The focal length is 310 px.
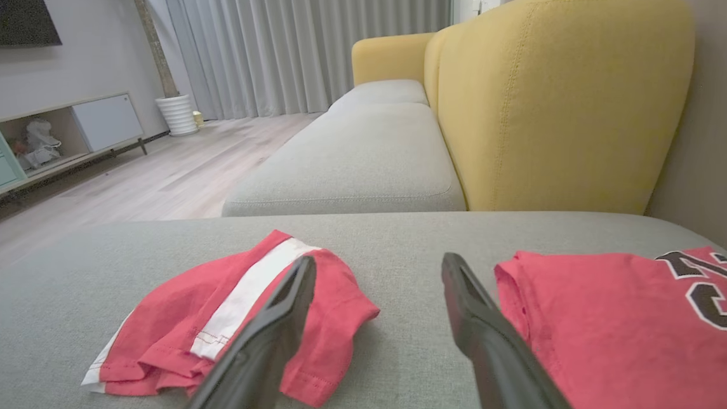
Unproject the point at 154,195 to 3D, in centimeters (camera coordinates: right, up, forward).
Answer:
(-118.3, 4.7, 180.9)

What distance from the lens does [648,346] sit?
0.191 meters

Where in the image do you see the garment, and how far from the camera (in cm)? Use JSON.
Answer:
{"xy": [178, 315], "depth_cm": 28.4}

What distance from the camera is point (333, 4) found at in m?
3.480

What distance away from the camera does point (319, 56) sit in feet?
12.129

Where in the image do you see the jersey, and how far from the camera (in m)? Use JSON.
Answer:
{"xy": [615, 328], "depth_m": 0.205}

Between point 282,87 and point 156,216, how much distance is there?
2.735 metres

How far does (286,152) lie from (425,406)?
2.701 ft

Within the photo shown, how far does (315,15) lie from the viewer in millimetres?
3543

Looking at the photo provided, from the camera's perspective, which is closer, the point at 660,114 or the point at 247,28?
the point at 660,114

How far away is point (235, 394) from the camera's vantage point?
0.060 m

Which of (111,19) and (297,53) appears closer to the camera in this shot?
(111,19)

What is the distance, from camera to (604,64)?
0.465m

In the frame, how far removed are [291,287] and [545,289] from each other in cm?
23.6

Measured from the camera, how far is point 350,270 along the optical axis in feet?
1.116

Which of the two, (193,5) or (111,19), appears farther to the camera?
(193,5)

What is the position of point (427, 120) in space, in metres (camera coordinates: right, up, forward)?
(0.248, 0.322, 1.237)

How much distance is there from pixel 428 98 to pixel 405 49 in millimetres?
944

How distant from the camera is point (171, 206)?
1.643 meters
